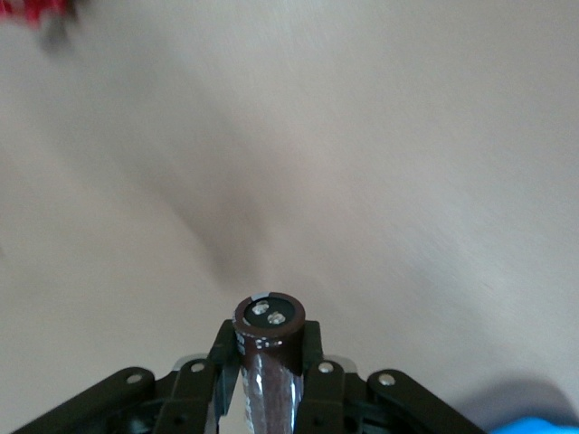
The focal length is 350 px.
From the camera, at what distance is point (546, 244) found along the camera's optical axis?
21.4cm

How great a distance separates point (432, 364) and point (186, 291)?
181 millimetres

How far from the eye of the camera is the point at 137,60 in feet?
0.650

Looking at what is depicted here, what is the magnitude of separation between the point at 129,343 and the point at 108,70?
0.188 meters

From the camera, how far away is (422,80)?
19.1 centimetres

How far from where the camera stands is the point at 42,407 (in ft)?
0.935

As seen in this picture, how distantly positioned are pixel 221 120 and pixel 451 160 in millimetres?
137

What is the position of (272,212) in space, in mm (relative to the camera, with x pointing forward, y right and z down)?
(220, -12, -6)

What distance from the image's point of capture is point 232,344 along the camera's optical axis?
0.142 m

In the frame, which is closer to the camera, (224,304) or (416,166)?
(416,166)

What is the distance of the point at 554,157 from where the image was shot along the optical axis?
0.651 feet

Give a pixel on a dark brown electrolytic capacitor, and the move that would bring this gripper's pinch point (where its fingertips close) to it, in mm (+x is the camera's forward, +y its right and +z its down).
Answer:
[270, 319], offset (-18, 1, -21)

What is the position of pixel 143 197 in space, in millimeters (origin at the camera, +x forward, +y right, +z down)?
(223, -95, -15)

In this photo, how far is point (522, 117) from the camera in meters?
0.193

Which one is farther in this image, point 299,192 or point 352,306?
point 352,306

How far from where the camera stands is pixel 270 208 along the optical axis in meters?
0.220

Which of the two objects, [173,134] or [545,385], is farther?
[545,385]

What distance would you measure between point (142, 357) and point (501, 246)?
0.862 ft
